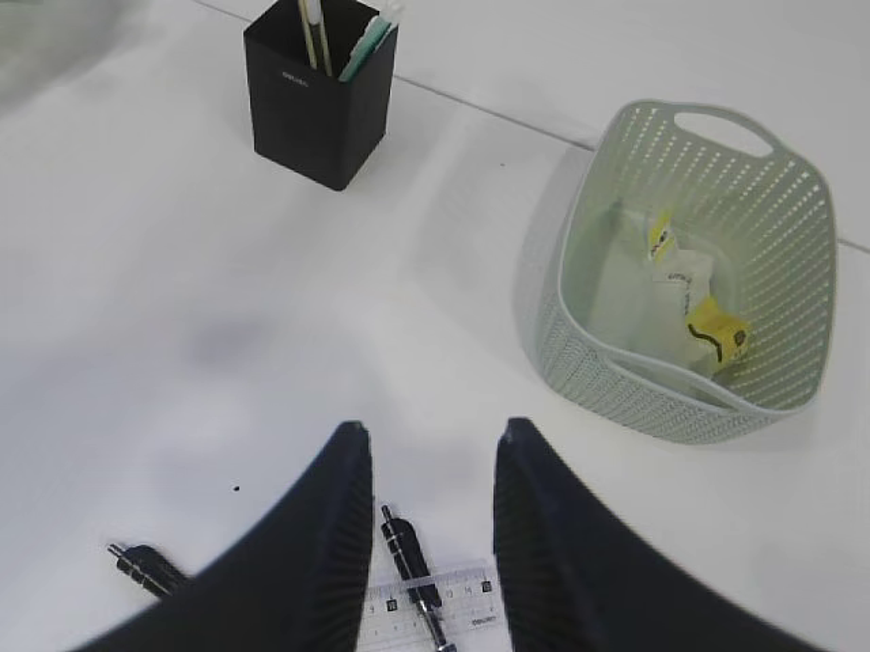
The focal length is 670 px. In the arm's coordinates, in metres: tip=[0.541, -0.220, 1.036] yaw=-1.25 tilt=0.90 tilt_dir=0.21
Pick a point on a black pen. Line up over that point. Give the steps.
Black pen: pixel (409, 550)
Spot straight below the gripper: (354, 569)
Error right in the picture ≈ 0.028 m
Error up in the picture ≈ 0.009 m
Picture right, in the arm's axes = (cos(yaw), sin(yaw)) = (cos(-1.25), sin(-1.25)) = (0.315, -0.949)
Picture up, in the arm's axes = (-sin(yaw), cos(yaw)) = (0.949, 0.315)
Move = error right × picture right + error up × picture up = 0.028 × (0.315, -0.949) + 0.009 × (0.949, 0.315) = (0.017, -0.024) m
Goal = tip + move = (0.541, -0.220) + (0.017, -0.024) = (0.558, -0.244) m
Length of the move = √(0.017² + (-0.024)²) = 0.029 m
Lined up before the move (within 0.02 m)? 0.029 ≥ 0.02, so no
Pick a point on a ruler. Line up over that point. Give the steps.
Ruler: pixel (428, 598)
Spot straight below the gripper: (354, 569)
Error right in the picture ≈ 0.037 m
Error up in the picture ≈ -0.015 m
Picture right, in the arm's axes = (cos(yaw), sin(yaw)) = (cos(-1.25), sin(-1.25)) = (0.315, -0.949)
Picture up, in the arm's axes = (-sin(yaw), cos(yaw)) = (0.949, 0.315)
Move = error right × picture right + error up × picture up = 0.037 × (0.315, -0.949) + (-0.015) × (0.949, 0.315) = (-0.003, -0.040) m
Goal = tip + move = (0.541, -0.220) + (-0.003, -0.040) = (0.538, -0.260) m
Length of the move = √((-0.003)² + (-0.040)²) = 0.040 m
Lined up before the move (within 0.02 m)? 0.040 ≥ 0.02, so no
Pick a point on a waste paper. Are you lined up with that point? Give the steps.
Waste paper: pixel (687, 291)
Spot straight below the gripper: (354, 569)
Error right in the picture ≈ 0.225 m
Error up in the picture ≈ 0.180 m
Picture right, in the arm's axes = (cos(yaw), sin(yaw)) = (cos(-1.25), sin(-1.25)) = (0.315, -0.949)
Picture up, in the arm's axes = (-sin(yaw), cos(yaw)) = (0.949, 0.315)
Move = error right × picture right + error up × picture up = 0.225 × (0.315, -0.949) + 0.180 × (0.949, 0.315) = (0.242, -0.157) m
Goal = tip + move = (0.541, -0.220) + (0.242, -0.157) = (0.783, -0.377) m
Length of the move = √(0.242² + (-0.157)²) = 0.288 m
Lined up (within 0.02 m)? 0.288 ≥ 0.02, so no
